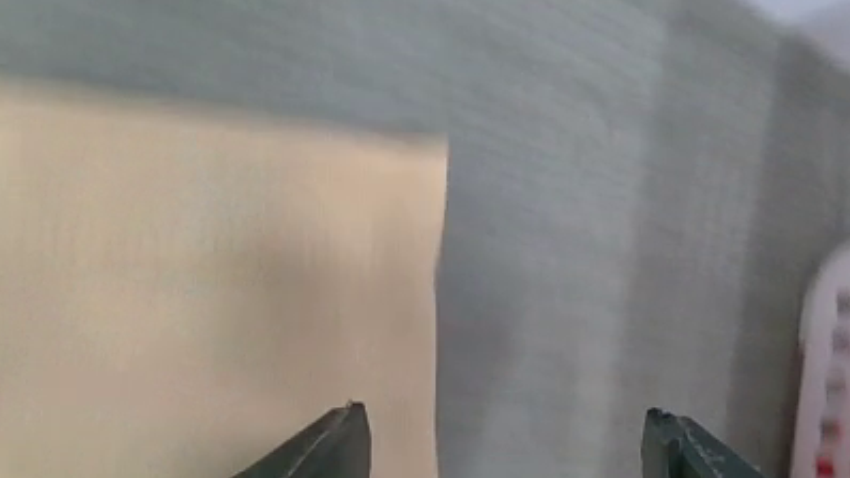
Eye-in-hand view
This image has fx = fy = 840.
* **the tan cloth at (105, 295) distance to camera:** 14 cm
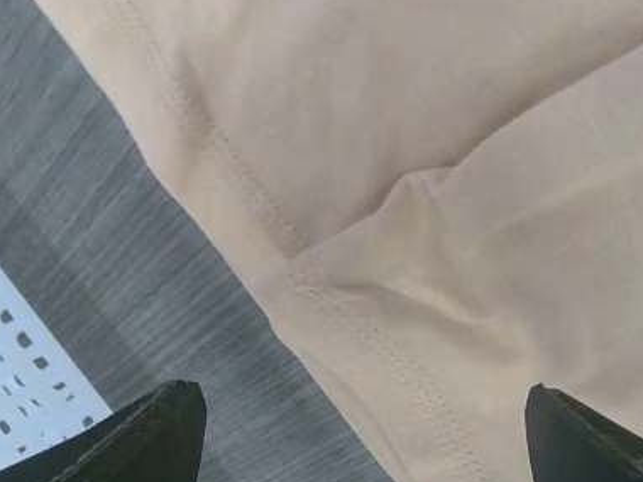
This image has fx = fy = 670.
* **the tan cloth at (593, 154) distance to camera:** 15 cm
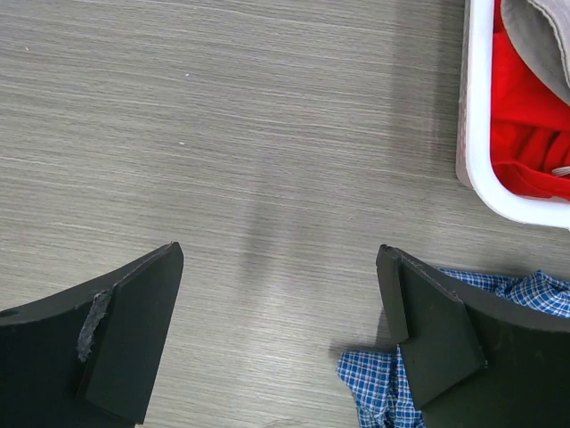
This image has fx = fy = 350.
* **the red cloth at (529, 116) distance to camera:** 24 cm
